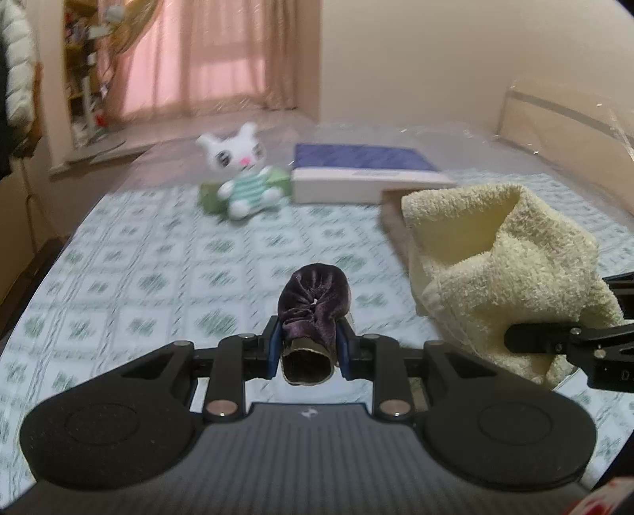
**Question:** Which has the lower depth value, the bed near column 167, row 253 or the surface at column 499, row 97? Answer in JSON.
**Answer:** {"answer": "bed near column 167, row 253"}

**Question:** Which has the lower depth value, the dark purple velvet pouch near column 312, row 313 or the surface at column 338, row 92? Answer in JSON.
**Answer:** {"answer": "dark purple velvet pouch near column 312, row 313"}

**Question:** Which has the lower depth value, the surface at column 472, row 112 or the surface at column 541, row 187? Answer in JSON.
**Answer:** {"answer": "surface at column 541, row 187"}

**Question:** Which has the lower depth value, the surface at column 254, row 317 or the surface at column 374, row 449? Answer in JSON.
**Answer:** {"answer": "surface at column 374, row 449"}

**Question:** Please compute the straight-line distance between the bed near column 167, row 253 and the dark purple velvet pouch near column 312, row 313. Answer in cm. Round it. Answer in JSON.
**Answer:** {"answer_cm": 40}

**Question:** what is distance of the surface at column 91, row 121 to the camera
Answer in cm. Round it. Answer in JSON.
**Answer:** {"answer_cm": 118}

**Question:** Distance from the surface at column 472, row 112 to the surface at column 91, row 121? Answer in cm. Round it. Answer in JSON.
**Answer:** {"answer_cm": 220}

